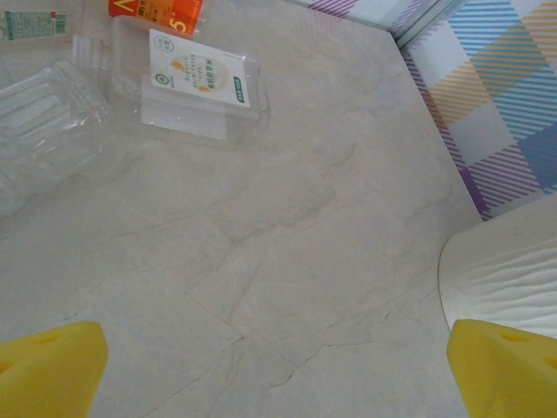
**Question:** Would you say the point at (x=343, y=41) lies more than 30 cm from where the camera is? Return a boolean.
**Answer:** True

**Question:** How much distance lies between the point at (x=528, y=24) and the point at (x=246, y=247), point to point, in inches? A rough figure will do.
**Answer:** 23

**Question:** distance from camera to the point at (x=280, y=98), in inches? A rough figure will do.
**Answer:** 16

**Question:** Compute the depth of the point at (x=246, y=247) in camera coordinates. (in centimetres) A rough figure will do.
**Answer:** 31

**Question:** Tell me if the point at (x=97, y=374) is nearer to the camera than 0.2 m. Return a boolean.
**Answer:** True

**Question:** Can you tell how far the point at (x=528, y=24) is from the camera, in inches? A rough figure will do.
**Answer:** 21

